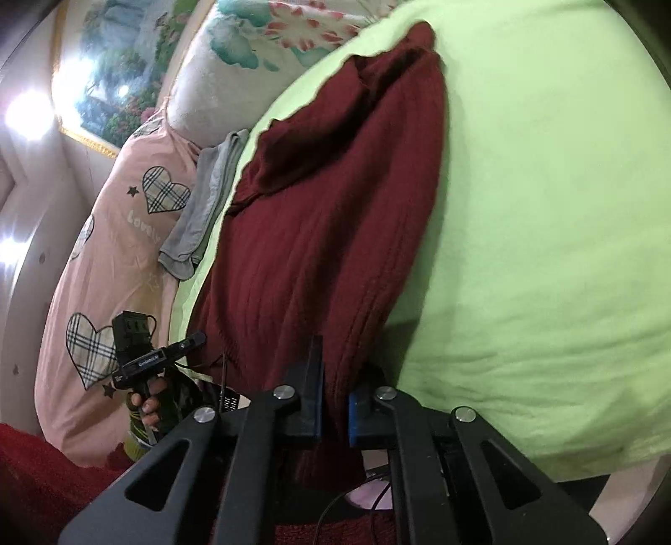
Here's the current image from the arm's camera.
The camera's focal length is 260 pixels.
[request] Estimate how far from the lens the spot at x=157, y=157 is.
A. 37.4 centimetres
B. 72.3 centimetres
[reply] B
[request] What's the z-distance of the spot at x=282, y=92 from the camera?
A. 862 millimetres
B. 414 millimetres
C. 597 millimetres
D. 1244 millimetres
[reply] C
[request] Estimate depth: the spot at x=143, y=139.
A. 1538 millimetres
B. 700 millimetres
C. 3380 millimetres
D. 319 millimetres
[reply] B
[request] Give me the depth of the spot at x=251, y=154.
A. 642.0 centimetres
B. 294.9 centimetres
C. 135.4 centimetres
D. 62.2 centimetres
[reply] D
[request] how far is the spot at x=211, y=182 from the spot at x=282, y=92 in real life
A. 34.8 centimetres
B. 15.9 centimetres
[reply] A
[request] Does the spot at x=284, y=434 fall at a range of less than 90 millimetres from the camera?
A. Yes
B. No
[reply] A
